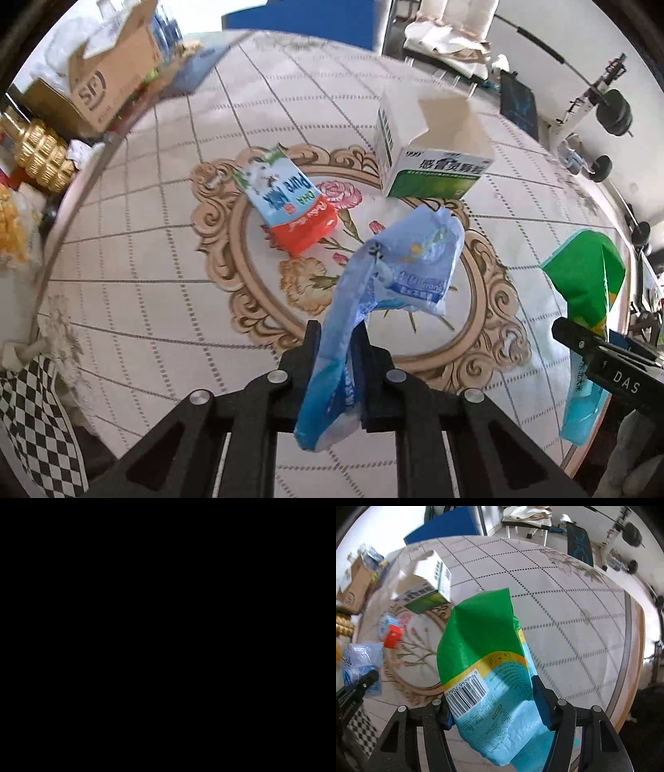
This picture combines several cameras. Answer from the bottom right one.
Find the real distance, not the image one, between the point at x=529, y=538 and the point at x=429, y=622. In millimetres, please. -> approximately 1699 millimetres
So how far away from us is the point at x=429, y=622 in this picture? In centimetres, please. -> approximately 19.9 centimetres
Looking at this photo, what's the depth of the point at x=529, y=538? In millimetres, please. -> approximately 1145 millimetres
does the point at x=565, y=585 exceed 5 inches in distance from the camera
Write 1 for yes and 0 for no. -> 1
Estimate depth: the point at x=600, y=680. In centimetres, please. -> approximately 14.7 centimetres
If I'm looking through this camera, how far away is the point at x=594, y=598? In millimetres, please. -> approximately 171 millimetres
